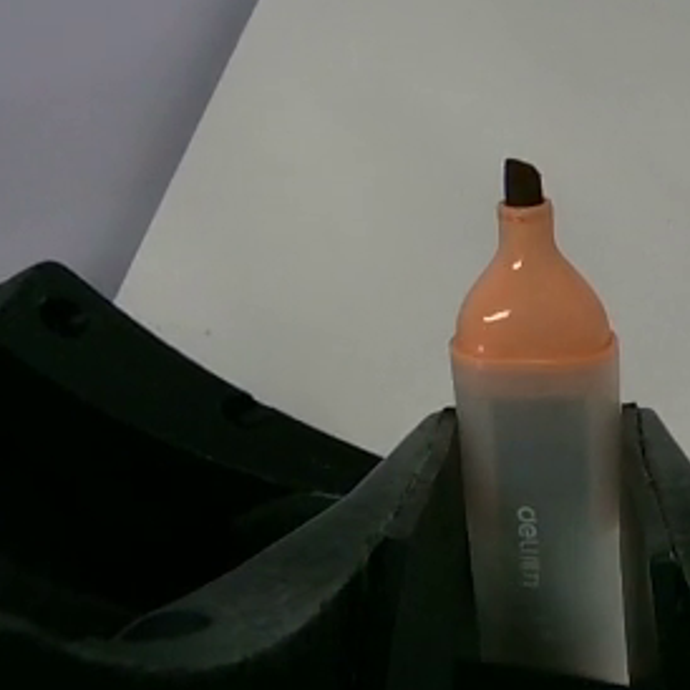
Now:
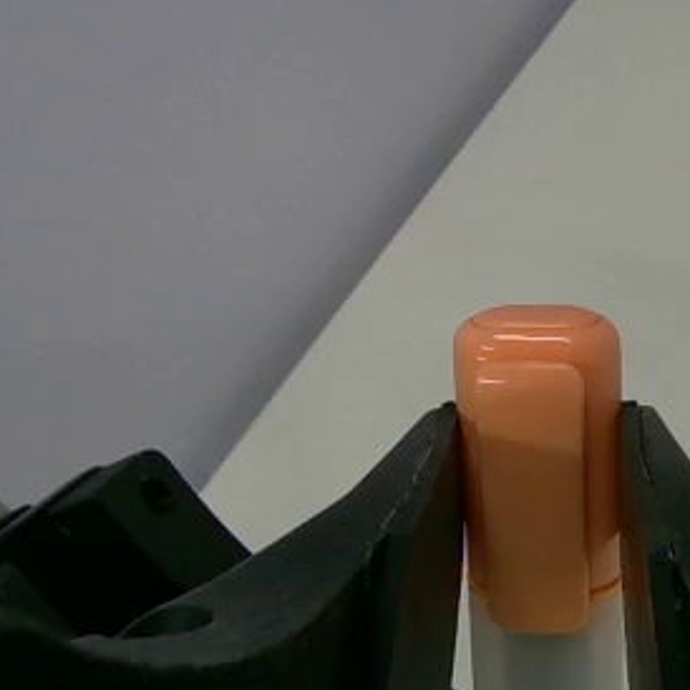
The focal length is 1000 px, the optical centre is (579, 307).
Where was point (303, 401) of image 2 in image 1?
[184, 211]
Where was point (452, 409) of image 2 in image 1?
on the gripper
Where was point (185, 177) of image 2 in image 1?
out of view
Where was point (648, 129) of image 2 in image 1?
out of view
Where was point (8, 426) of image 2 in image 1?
out of view
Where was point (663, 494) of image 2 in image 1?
on the gripper
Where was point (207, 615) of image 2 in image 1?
on the gripper
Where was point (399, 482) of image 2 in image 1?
on the gripper
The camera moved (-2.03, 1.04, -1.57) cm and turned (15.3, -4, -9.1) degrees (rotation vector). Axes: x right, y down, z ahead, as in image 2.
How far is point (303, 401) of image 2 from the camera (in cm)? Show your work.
Same point in image 1: (184, 211)
Lens distortion: small
Corrected for the turn = (184, 211) rotated by (-15.3, 4, 9.1) degrees = (260, 423)
Disparity in x = 260 - 303 = -43 px
Pixels from centre = 260 - 579 = -319 px
Depth = (focal length · move right - pixels from centre · move ahead) / disparity = (1000 · (-2.03) - (-319) · (-1.57)) / (-43) = (-2030 - 500.83) / (-43) = -2530.83 / (-43) = 58.9 cm
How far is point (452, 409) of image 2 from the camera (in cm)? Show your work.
Same point in image 1: it moves with the camera, so can't triangulate
Estimated depth ≈ 14.5 cm
